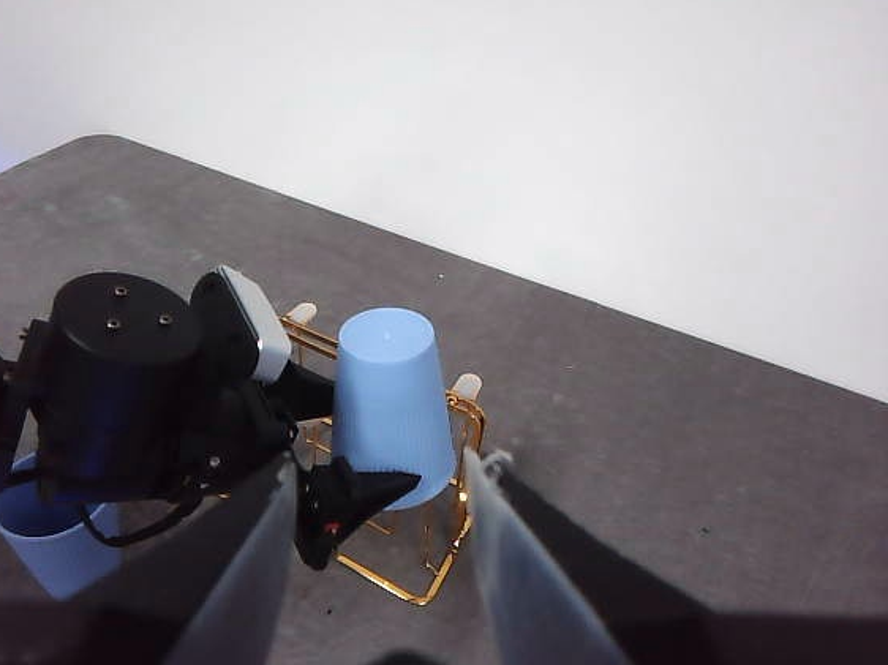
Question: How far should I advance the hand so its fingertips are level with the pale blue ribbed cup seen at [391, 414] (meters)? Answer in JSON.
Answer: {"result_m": 0.191}

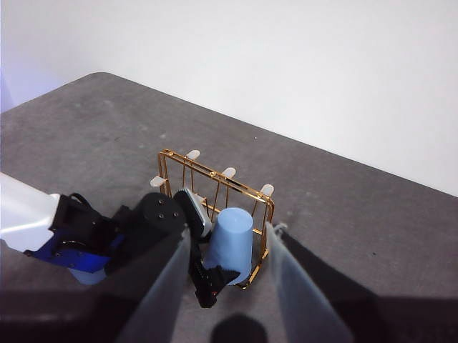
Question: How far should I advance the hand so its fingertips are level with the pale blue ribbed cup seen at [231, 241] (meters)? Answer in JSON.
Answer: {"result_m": 0.295}

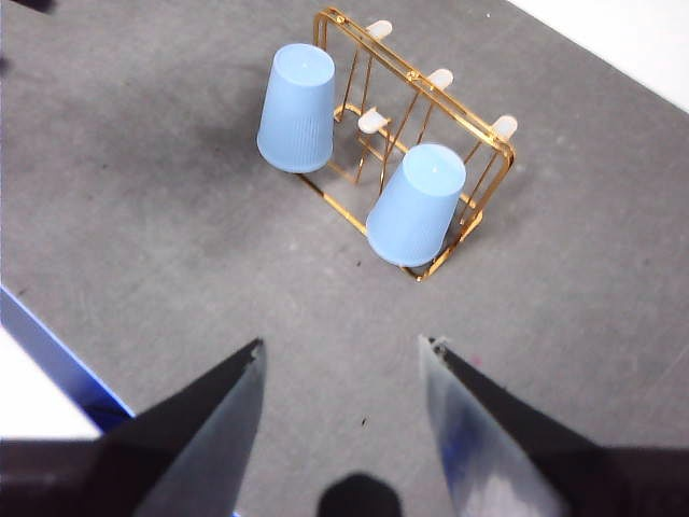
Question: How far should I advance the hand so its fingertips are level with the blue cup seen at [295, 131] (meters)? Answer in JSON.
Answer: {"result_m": 0.362}

